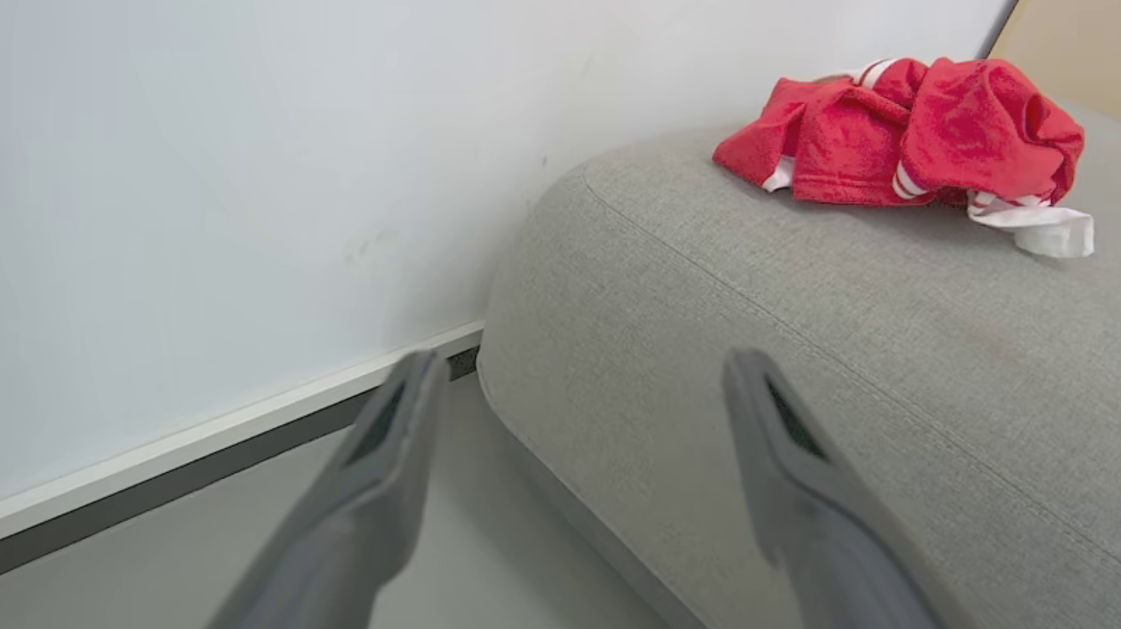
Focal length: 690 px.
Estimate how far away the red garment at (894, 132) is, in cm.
44.9
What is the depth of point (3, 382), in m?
0.432
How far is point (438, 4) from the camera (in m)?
0.502
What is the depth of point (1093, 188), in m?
0.595
